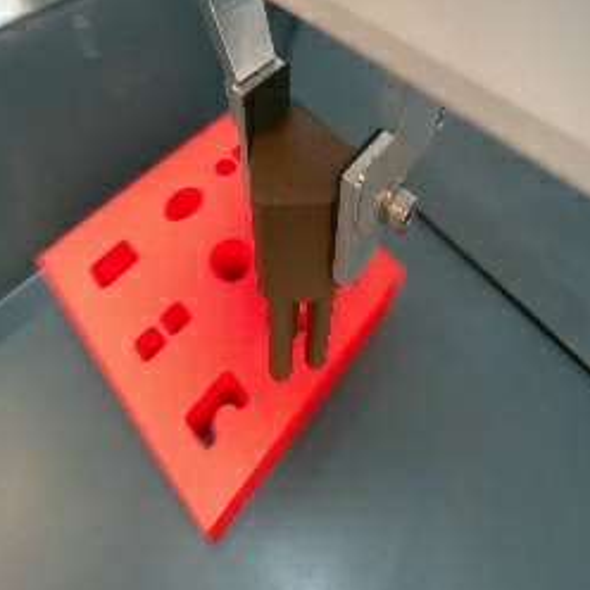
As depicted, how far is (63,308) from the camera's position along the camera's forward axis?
34.8 cm

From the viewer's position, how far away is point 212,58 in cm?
42.2

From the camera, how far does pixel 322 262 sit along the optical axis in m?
0.136

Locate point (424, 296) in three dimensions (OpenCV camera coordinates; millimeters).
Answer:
(135, 1, 390)

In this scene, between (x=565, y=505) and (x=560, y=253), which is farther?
(x=560, y=253)

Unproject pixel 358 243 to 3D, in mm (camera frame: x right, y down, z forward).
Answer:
(21, -13, 126)

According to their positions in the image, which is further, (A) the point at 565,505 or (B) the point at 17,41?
(A) the point at 565,505

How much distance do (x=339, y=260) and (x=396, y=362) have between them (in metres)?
0.248

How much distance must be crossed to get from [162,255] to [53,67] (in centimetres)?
15.1

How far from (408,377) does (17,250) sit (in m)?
0.380

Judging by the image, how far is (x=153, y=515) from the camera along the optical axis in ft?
0.930

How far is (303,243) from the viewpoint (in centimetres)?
12.9

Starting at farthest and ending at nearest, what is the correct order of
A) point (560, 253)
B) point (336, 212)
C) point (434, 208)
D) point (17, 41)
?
1. point (434, 208)
2. point (560, 253)
3. point (17, 41)
4. point (336, 212)

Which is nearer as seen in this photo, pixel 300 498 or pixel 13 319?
pixel 300 498

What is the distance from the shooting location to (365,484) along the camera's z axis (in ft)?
1.013

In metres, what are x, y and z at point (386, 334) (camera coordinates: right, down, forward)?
(0.090, 0.029, 0.368)

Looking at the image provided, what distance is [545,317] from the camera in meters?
0.379

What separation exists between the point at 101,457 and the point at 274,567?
0.154 meters

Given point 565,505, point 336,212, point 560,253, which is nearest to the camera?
point 336,212

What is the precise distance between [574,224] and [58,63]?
48.4cm

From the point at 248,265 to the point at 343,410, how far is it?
132 mm

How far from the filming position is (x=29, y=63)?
296mm

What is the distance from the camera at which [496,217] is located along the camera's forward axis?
0.392 metres
